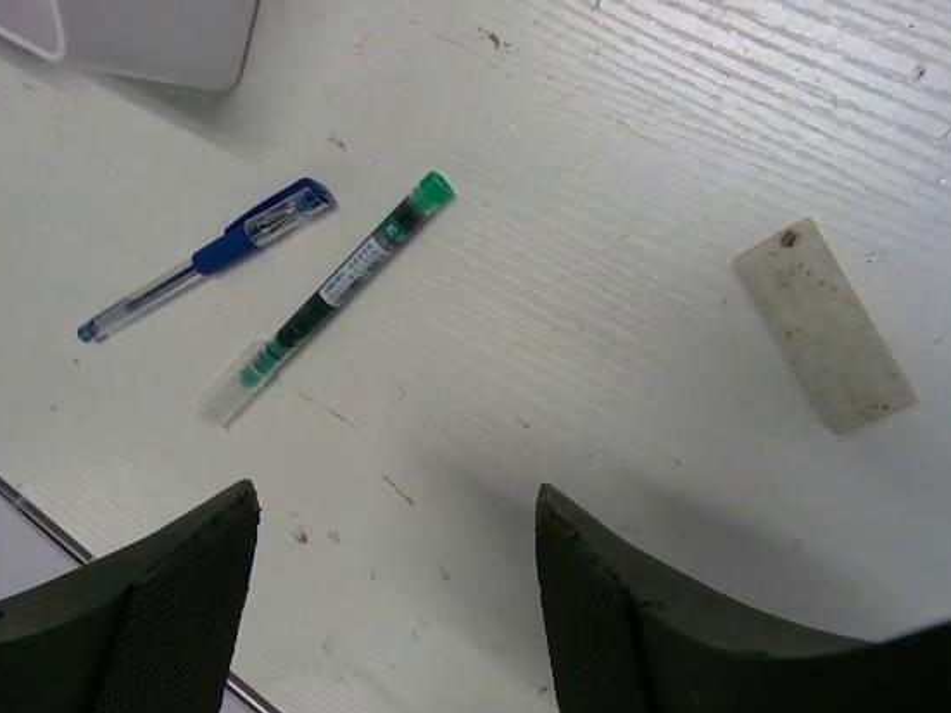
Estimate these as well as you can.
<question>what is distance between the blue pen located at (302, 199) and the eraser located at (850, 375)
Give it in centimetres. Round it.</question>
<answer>Around 18 centimetres.</answer>
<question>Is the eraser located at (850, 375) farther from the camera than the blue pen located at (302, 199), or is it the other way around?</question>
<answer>That would be the blue pen.</answer>
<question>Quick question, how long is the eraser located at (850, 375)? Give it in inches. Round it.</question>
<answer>My estimate is 2 inches.</answer>
